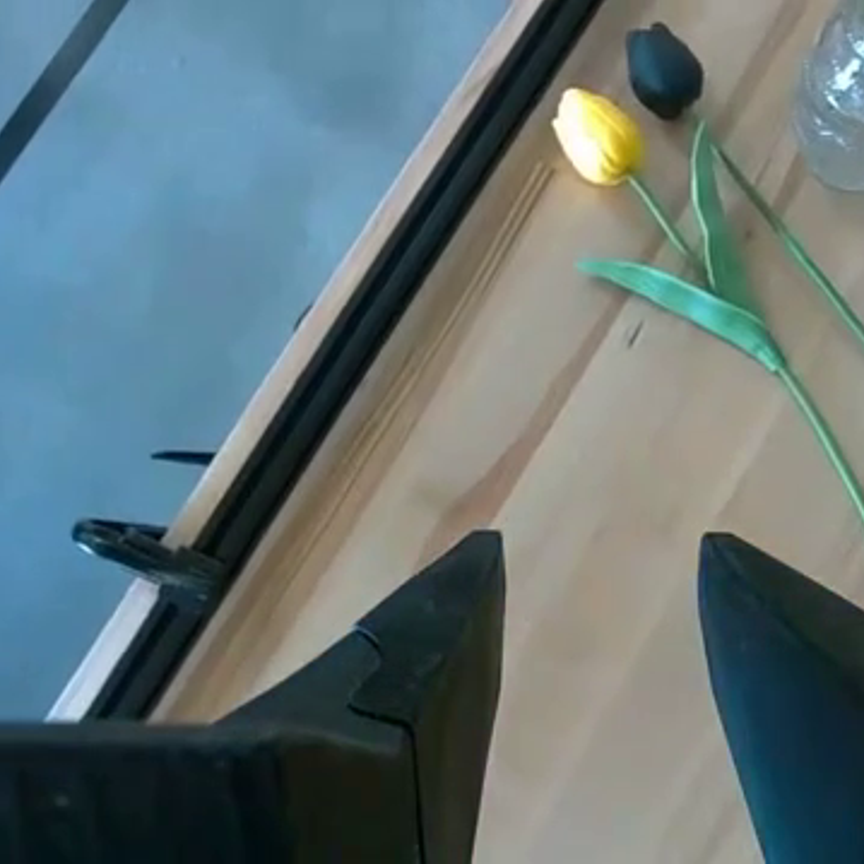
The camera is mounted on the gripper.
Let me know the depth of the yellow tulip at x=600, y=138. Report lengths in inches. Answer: 14.5 inches, roughly.
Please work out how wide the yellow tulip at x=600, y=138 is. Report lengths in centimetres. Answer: Around 3.4 centimetres across.
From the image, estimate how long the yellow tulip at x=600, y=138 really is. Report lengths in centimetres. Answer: Best guess, 5.0 centimetres.
